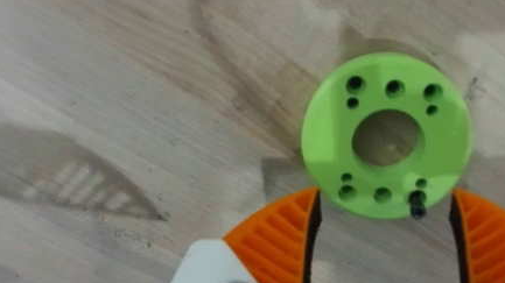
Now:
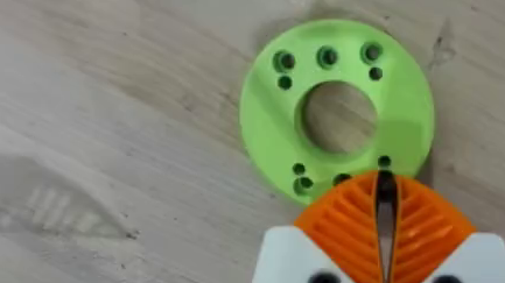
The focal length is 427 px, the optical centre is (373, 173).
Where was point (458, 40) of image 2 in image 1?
[490, 81]
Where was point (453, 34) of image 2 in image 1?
[487, 76]
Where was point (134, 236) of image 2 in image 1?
[165, 219]
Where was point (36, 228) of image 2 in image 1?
[62, 202]
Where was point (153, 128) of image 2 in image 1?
[200, 122]
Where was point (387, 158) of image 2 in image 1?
[424, 180]
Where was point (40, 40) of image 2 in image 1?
[95, 23]
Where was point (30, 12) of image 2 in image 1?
out of view
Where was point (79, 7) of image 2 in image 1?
out of view
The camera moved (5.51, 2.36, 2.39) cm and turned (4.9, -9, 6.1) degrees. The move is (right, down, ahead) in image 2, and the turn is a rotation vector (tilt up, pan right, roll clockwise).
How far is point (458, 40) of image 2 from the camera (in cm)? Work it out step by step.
Same point in image 1: (490, 81)
Lens distortion: small
Corrected for the turn = (490, 81) rotated by (-4.9, 9, -6.1) degrees = (554, 99)
Parallax in x = 554 - 458 = 96 px
Pixels from centre = 554 - 373 = 181 px
Depth = (focal length * move right - pixels from centre * move ahead) / parallax = (427 * 5.51 - 181 * 2.39) / 96 = (2352.77 - 432.59) / 96 = 1920.18 / 96 = 20.0 cm
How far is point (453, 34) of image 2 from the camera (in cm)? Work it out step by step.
Same point in image 1: (487, 76)
Lens distortion: small
Corrected for the turn = (487, 76) rotated by (-4.9, 9, -6.1) degrees = (550, 94)
Parallax in x = 550 - 453 = 97 px
Pixels from centre = 550 - 373 = 177 px
Depth = (focal length * move right - pixels from centre * move ahead) / parallax = (427 * 5.51 - 177 * 2.39) / 97 = (2352.77 - 423.03) / 97 = 1929.74 / 97 = 19.9 cm
